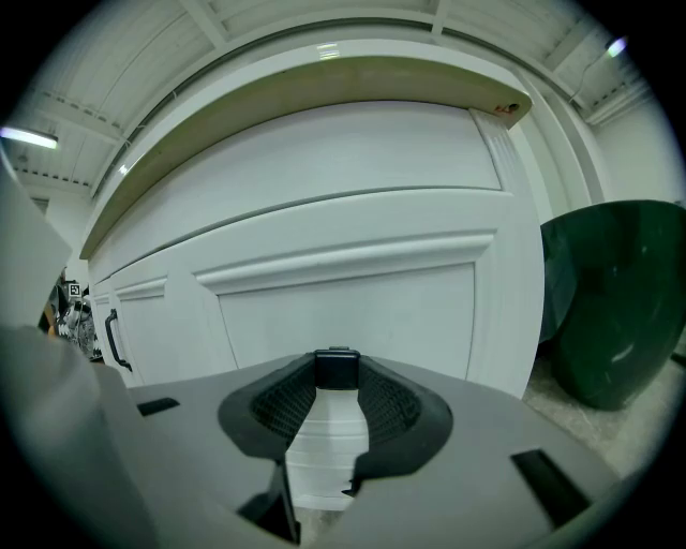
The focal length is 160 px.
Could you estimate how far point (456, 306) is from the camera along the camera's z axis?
0.318 feet

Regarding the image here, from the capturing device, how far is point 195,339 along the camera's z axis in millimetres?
117

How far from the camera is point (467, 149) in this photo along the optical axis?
10.4cm

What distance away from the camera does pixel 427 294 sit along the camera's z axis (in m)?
0.100

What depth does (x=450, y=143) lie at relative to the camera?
10.4 cm

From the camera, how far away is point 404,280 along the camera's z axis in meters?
0.105

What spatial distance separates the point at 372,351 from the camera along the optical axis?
109 millimetres

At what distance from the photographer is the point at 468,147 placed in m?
0.104
